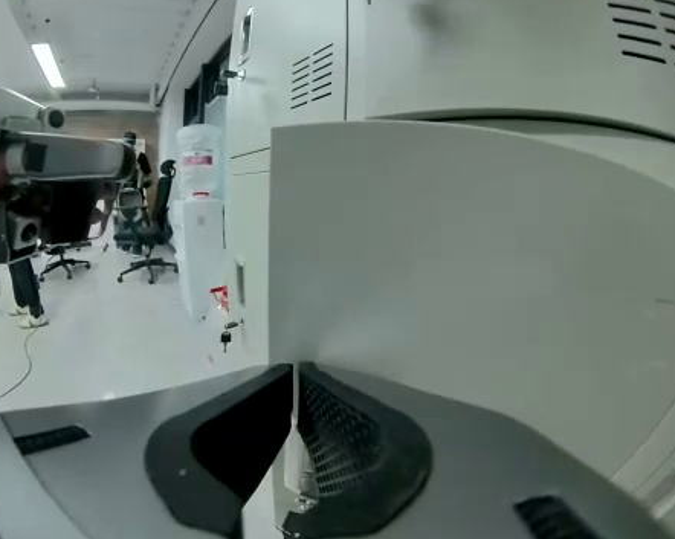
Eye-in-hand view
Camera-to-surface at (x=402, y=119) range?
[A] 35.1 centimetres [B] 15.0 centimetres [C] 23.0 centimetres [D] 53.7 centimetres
B
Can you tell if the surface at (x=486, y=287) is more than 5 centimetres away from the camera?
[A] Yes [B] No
A
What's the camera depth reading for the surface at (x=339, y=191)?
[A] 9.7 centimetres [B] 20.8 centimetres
A
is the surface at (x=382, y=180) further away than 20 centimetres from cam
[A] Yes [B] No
B
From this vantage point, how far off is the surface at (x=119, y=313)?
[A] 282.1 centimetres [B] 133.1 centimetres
B
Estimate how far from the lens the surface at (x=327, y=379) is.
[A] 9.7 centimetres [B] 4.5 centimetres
A
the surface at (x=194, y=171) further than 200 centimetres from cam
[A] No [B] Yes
A
